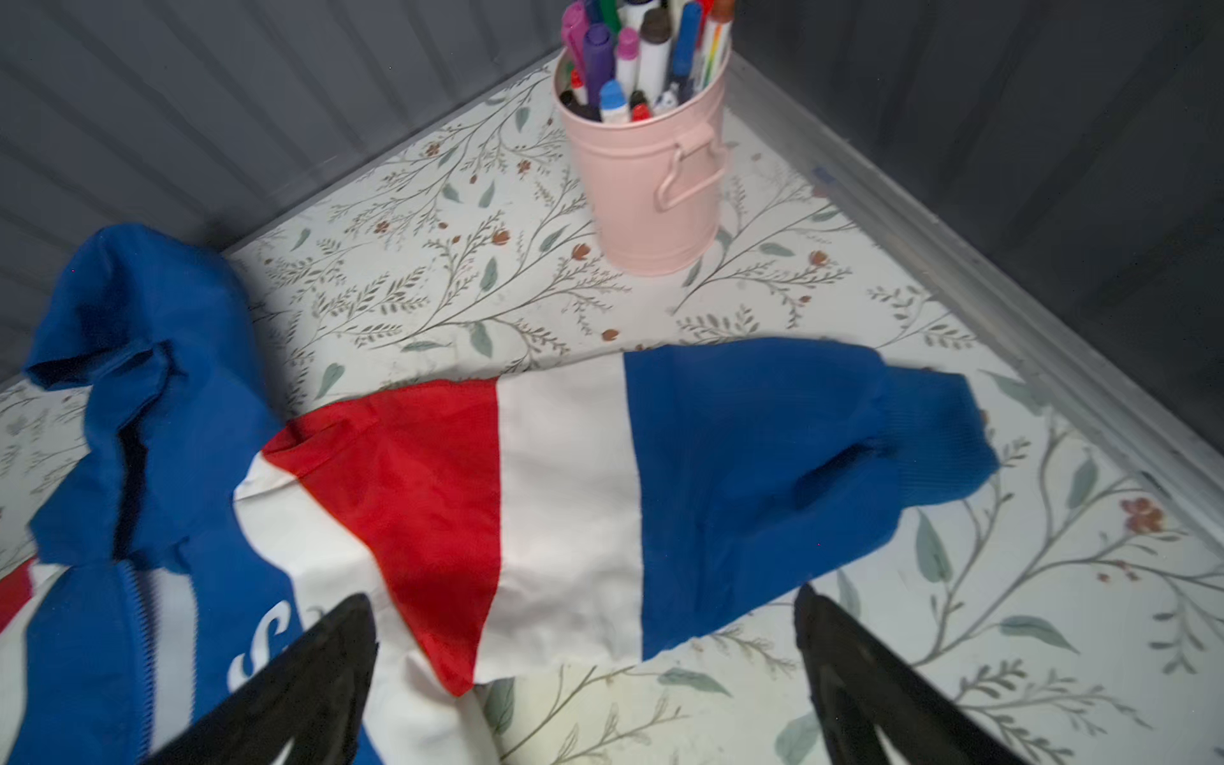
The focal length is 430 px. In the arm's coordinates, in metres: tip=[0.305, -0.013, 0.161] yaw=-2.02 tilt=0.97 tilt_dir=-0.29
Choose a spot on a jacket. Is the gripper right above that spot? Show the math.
Jacket: pixel (563, 497)
Where the gripper would land: (660, 622)
Error right in the image ~ -0.057 m
Error up in the image ~ 0.063 m
Image right, in the arm's axes = (cos(yaw), sin(yaw)) = (cos(-2.02), sin(-2.02)) = (-0.434, -0.901)
Image up, in the arm's axes = (-sin(yaw), cos(yaw)) = (0.901, -0.434)
Move = error right * image right + error up * image up = -0.057 * (-0.434, -0.901) + 0.063 * (0.901, -0.434) = (0.082, 0.024) m
Target = tip + move = (0.305, -0.013) + (0.082, 0.024) = (0.387, 0.011) m
Length of the move = sqrt(0.082**2 + 0.024**2) = 0.085 m
Lined up (within 0.02 m)? 0.085 >= 0.02, so no
